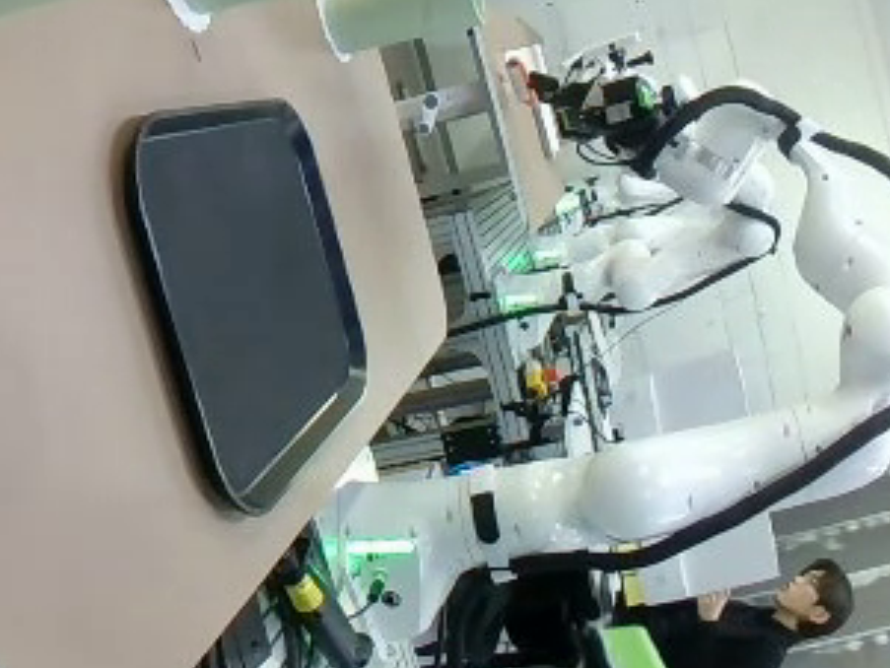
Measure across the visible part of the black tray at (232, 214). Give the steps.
Actual size ≈ 25.8 cm
Edges: (200, 112), (300, 461)
Apparent size = sqrt((300 - 200)^2 + (461 - 112)^2) = 363 px
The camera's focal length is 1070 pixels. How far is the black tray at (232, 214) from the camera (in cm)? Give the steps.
Distance = focal length * actual size / apparent size = 1070 * 25.8 / 363 = 76.0 cm
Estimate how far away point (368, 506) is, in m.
1.214
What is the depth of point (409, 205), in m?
1.249
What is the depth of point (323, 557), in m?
1.071
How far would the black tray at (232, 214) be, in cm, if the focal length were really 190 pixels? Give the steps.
Distance = focal length * actual size / apparent size = 190 * 25.8 / 363 = 13.5 cm
